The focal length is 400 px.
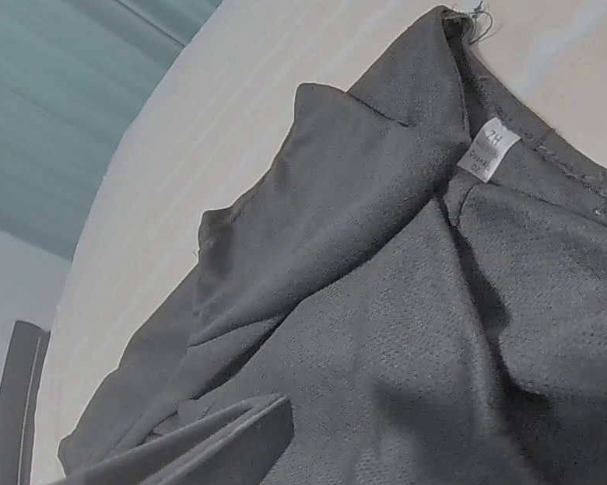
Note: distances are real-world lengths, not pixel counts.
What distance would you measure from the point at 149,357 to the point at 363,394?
0.231m

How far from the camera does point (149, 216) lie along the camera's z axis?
53.9 cm

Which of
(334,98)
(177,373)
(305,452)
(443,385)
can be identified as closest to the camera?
(443,385)

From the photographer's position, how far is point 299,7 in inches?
16.63

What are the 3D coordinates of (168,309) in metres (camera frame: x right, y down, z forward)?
(-0.101, 0.049, 0.311)

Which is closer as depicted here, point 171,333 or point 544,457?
point 544,457

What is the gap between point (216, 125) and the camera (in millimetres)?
451

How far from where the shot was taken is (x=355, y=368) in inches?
5.17

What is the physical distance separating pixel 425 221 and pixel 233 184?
0.729ft

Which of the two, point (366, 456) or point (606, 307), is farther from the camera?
point (366, 456)

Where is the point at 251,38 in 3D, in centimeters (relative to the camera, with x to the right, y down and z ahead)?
(-8.5, -27.2, 53.4)

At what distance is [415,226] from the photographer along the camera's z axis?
0.440ft

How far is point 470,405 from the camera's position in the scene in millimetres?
94

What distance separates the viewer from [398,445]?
0.361 feet

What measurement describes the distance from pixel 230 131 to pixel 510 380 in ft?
1.175

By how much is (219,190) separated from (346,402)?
0.251m

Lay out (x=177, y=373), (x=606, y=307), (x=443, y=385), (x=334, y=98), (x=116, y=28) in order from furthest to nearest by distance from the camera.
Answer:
1. (x=116, y=28)
2. (x=177, y=373)
3. (x=334, y=98)
4. (x=443, y=385)
5. (x=606, y=307)

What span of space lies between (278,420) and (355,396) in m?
0.038

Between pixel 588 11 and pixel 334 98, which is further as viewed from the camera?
pixel 334 98

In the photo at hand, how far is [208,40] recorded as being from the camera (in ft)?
2.980

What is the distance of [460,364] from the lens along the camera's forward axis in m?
0.098

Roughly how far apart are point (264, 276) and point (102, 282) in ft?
1.826

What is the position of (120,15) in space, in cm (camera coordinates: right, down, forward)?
(-82.0, -87.9, 156.4)
